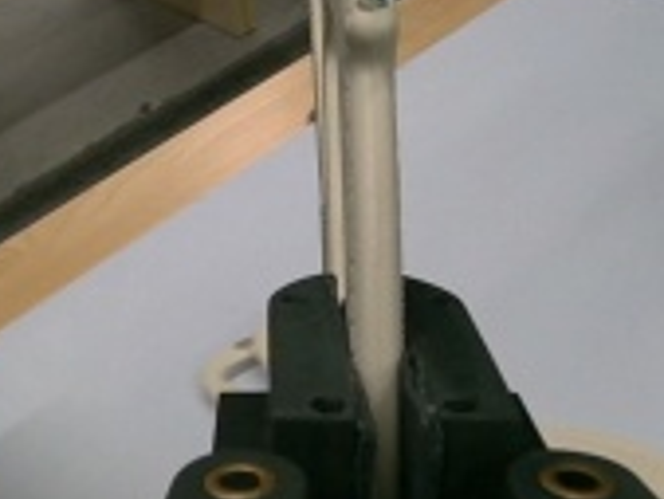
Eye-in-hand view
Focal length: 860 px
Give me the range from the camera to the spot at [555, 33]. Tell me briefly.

Roughly 67.8cm from the viewpoint.

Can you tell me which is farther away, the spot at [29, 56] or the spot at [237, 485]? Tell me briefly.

The spot at [29, 56] sits farther back.

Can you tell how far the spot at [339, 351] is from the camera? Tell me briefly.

The camera is 9.2cm from the spot at [339, 351].

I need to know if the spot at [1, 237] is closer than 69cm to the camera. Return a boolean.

false

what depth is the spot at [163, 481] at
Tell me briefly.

Maybe 41.6cm.

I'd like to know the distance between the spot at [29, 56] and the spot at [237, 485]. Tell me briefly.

Looks like 207.3cm.

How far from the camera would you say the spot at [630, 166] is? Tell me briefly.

Close to 55.7cm.

